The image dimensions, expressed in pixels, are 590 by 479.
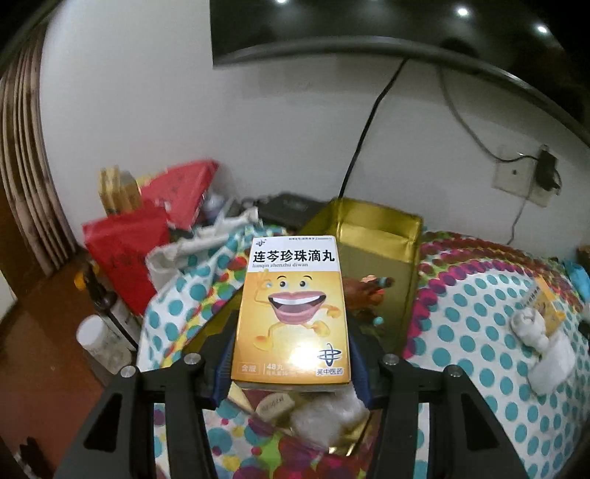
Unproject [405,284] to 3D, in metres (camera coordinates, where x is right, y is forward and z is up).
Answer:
(0.152, 0.273, -0.040)

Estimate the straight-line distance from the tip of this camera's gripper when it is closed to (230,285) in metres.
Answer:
0.172

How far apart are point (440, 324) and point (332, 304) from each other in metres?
0.203

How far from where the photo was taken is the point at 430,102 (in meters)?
0.264

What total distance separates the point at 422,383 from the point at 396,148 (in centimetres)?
39.0

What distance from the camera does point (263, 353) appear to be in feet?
0.292

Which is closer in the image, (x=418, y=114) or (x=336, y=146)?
(x=418, y=114)

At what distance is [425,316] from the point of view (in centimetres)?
23.1

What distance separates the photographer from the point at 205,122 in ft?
1.423

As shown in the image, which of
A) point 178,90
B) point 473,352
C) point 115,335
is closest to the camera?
point 473,352

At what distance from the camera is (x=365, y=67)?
0.271m

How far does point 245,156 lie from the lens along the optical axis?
1.504 feet

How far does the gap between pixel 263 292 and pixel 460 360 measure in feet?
0.751

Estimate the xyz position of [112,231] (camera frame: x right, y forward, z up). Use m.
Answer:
(-0.280, 0.273, 0.036)

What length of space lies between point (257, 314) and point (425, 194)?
0.402 m

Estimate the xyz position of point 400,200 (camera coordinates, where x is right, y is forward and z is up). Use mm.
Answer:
(211, 393, 104)

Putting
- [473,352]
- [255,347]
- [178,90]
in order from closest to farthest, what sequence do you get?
1. [255,347]
2. [473,352]
3. [178,90]

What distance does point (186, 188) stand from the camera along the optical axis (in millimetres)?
433

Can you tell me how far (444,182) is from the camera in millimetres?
335

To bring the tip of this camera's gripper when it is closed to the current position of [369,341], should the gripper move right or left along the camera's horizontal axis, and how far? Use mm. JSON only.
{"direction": "right", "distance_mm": 34}

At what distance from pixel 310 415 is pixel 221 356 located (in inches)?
3.47

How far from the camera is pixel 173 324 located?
25.8 centimetres

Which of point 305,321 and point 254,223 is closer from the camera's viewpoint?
point 305,321

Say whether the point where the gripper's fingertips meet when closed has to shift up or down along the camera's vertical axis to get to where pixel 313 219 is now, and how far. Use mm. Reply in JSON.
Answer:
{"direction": "up", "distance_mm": 84}

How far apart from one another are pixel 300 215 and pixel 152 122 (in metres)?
0.513

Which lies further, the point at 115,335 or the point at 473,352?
the point at 115,335

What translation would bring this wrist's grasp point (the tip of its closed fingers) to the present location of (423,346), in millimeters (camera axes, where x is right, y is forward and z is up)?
(143, 69, -64)
